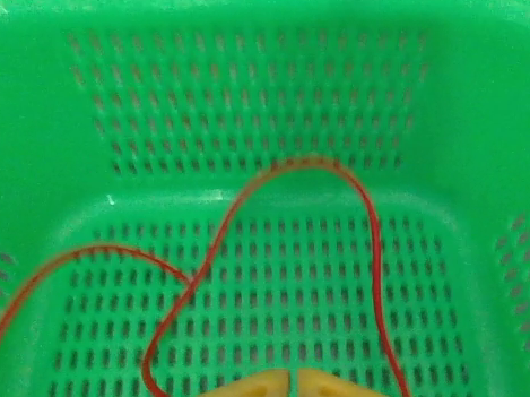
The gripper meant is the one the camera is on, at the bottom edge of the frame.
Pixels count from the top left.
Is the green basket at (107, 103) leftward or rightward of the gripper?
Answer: left
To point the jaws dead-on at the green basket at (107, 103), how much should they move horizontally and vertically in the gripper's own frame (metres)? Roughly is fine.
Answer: left 0.07 metres and up 0.04 metres
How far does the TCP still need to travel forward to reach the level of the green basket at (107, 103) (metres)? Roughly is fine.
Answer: 0.10 metres
